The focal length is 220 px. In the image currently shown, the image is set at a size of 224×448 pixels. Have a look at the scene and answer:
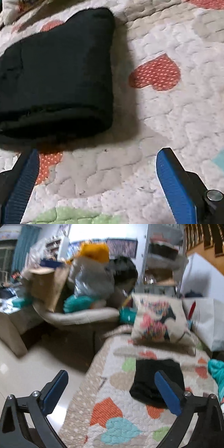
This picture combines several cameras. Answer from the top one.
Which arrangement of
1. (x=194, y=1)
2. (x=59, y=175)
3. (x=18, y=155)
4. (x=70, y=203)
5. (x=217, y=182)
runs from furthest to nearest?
(x=194, y=1), (x=18, y=155), (x=59, y=175), (x=70, y=203), (x=217, y=182)

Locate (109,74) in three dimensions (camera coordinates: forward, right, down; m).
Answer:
(0.241, -0.002, -0.041)

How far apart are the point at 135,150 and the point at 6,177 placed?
15.4cm

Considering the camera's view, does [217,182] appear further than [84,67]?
No

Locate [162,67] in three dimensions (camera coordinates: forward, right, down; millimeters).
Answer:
(268, 64, -55)

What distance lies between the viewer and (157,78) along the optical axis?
0.26 meters

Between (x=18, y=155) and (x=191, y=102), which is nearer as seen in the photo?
(x=191, y=102)

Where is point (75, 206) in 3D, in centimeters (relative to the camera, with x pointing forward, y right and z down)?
(20.1, -3.4, 9.4)

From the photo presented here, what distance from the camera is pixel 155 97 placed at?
0.818 ft

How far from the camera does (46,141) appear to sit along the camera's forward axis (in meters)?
0.24

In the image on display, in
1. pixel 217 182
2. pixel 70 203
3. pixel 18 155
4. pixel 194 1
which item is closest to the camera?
pixel 217 182

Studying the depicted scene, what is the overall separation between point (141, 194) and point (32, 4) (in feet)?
1.40

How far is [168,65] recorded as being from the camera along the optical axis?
0.27 m

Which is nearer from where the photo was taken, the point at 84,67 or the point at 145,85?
the point at 84,67

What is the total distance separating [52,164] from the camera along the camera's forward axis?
0.24m

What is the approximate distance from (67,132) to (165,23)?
216 mm

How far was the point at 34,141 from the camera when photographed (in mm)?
245

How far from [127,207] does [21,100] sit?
0.16 meters

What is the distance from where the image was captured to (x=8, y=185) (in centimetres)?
7.8

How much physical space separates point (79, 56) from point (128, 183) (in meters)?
0.15

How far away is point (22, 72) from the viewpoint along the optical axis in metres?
0.28

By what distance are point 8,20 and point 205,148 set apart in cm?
46.0

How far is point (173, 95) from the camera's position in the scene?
242mm
